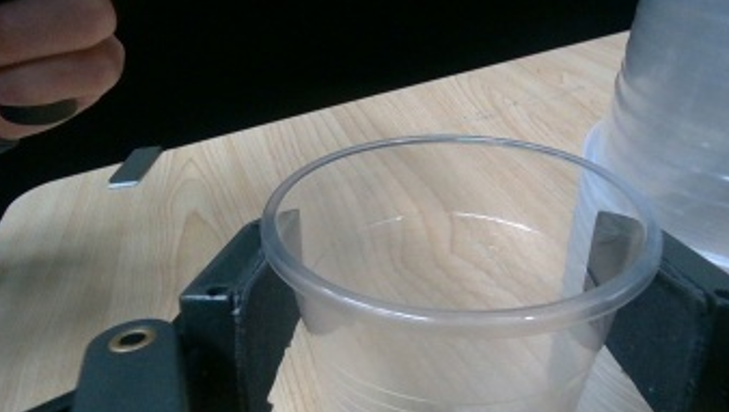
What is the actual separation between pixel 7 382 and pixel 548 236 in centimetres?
22.7

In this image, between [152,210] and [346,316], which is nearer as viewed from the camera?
[346,316]

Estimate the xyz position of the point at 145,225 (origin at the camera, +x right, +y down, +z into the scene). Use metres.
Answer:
(-0.127, 0.012, 0.282)

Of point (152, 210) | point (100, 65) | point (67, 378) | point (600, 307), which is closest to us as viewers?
point (600, 307)

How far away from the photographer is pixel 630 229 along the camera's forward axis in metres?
0.074

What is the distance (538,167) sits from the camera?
3.58 inches

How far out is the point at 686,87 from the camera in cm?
8.0

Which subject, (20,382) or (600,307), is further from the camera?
(20,382)

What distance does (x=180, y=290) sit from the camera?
0.232 m

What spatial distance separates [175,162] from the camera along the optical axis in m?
0.342

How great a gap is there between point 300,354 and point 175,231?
0.125 m

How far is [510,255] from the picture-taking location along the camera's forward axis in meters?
0.097

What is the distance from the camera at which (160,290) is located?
235 mm

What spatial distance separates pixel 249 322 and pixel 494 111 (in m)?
0.302

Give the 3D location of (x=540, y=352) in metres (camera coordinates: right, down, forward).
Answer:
(0.024, 0.020, 0.061)

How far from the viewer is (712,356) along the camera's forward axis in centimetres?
6.2

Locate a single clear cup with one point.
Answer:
[458, 320]

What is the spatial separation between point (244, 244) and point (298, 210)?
11mm
